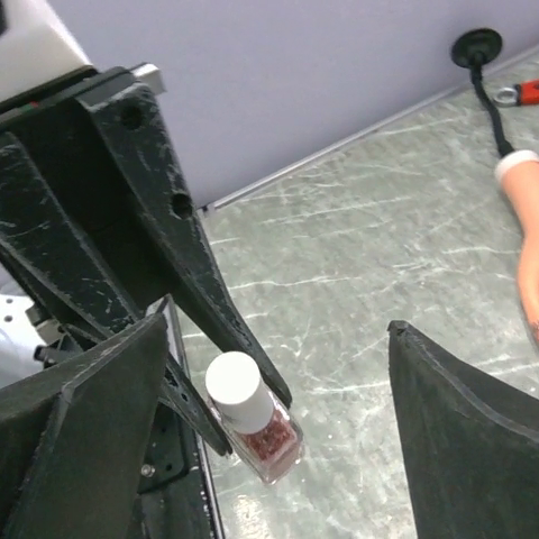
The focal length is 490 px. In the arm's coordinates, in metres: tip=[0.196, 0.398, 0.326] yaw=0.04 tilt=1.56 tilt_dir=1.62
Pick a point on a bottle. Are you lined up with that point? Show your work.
Bottle: at (259, 427)
Spot straight below the gripper: (412, 534)
Gap right in the picture ≈ -0.013 m
Gap up in the picture ≈ -0.022 m (measured in the arm's xy plane; from this camera angle, the point appears above the landing spot)
Picture right, in the arm's axes = (cos(yaw), sin(yaw)) = (cos(0.04), sin(0.04)) = (0.999, 0.040)
Picture up, in the arm's axes = (-sin(yaw), cos(yaw)) = (-0.040, 0.999)
Move = gap right × picture right + gap up × picture up = -0.013 × (0.999, 0.040) + (-0.022) × (-0.040, 0.999) = (-0.012, -0.022) m
Goal = tip + move = (0.196, 0.398) + (-0.012, -0.022) = (0.184, 0.376) m
Length of the move = √((-0.012)² + (-0.022)²) = 0.025 m
Lined up (within 0.02 m)? 0.025 ≥ 0.02, so no
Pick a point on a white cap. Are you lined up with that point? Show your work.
White cap: at (237, 390)
Spot straight below the gripper: (412, 534)
Gap right in the picture ≈ -0.010 m
Gap up in the picture ≈ -0.021 m (measured in the arm's xy plane; from this camera angle, the point appears above the landing spot)
Picture right, in the arm's axes = (cos(yaw), sin(yaw)) = (cos(0.04), sin(0.04)) = (0.999, 0.040)
Picture up, in the arm's axes = (-sin(yaw), cos(yaw)) = (-0.040, 0.999)
Move = gap right × picture right + gap up × picture up = -0.010 × (0.999, 0.040) + (-0.021) × (-0.040, 0.999) = (-0.009, -0.021) m
Goal = tip + move = (0.196, 0.398) + (-0.009, -0.021) = (0.187, 0.377) m
Length of the move = √((-0.009)² + (-0.021)²) = 0.023 m
Lined up (within 0.02 m)? 0.023 ≥ 0.02, so no
